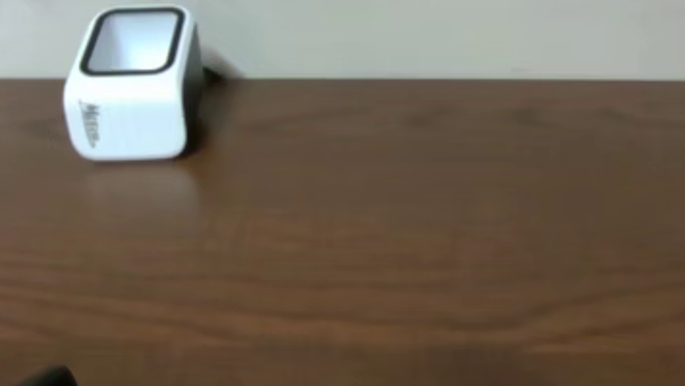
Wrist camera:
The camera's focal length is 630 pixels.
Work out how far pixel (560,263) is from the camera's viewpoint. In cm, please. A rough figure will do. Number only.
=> 37
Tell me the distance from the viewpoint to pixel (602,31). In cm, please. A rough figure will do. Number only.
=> 57
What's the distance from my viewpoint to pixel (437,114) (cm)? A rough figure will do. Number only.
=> 55
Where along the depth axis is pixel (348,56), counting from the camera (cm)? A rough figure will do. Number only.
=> 60
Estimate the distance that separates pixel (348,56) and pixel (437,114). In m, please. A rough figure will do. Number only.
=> 0.11
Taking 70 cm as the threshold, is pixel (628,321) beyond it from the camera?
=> Nope.
